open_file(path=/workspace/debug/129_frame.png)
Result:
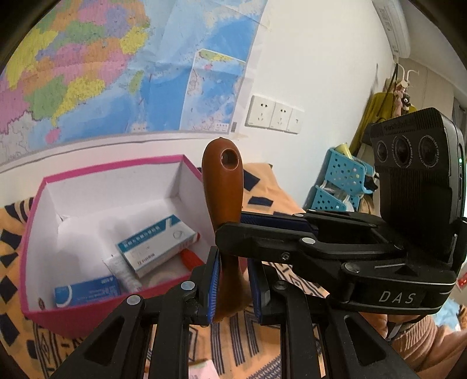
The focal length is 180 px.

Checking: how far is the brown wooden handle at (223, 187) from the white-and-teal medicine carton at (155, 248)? ~205 mm
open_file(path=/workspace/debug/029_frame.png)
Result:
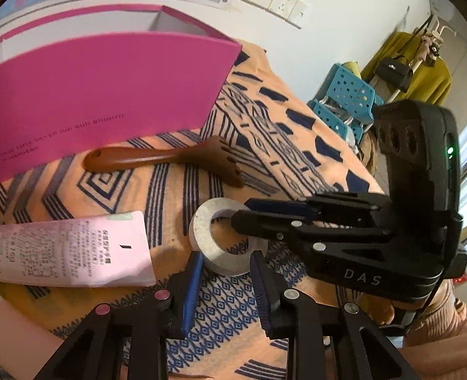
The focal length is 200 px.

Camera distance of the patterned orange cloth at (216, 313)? ~113 mm
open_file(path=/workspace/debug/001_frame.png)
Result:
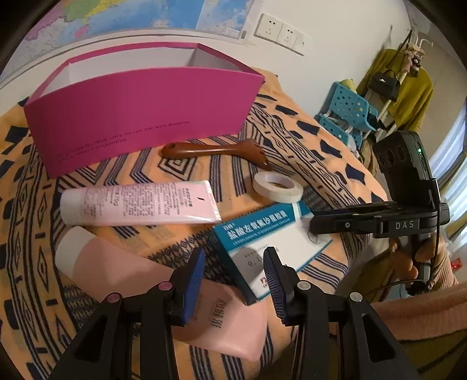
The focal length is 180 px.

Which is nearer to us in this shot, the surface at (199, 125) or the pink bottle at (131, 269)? The pink bottle at (131, 269)
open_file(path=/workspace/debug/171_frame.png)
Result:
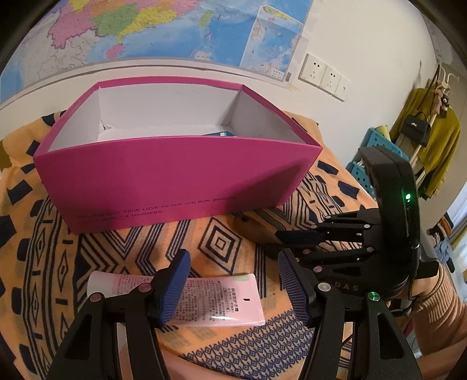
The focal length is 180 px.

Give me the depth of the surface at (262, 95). ~394 mm
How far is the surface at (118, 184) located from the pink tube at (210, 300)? ~119 mm
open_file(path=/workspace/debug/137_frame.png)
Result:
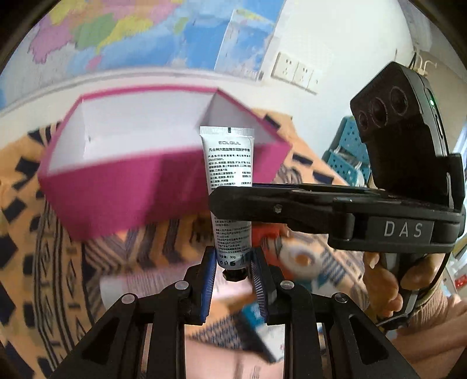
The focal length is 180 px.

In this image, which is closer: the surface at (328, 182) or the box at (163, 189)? The box at (163, 189)
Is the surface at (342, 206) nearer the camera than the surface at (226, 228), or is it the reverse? The surface at (342, 206)
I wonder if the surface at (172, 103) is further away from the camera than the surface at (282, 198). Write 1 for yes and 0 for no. 1
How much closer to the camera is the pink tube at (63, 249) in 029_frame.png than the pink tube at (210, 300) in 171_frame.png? 48 mm
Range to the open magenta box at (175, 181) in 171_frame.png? ~148 mm
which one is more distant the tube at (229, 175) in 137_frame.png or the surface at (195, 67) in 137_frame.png The surface at (195, 67) in 137_frame.png
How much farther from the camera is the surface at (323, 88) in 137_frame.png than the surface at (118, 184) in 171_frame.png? 401 mm
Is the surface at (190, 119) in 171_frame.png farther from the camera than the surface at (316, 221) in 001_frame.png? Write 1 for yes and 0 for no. 1
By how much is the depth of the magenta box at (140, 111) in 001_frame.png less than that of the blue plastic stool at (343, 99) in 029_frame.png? 570 mm
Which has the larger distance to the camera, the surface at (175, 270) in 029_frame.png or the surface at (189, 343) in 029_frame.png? The surface at (175, 270) in 029_frame.png
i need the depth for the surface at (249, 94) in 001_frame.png ~212 mm
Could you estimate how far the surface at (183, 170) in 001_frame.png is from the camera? ~197 mm
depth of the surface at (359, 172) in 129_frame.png ~694 mm
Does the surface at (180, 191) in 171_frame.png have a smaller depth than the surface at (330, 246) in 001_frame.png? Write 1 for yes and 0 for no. 1
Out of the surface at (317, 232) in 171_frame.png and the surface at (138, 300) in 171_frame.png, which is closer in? The surface at (138, 300) in 171_frame.png
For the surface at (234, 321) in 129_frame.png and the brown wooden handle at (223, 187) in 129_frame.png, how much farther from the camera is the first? ~128 mm
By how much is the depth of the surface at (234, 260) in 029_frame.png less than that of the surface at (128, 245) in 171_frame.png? 27 mm
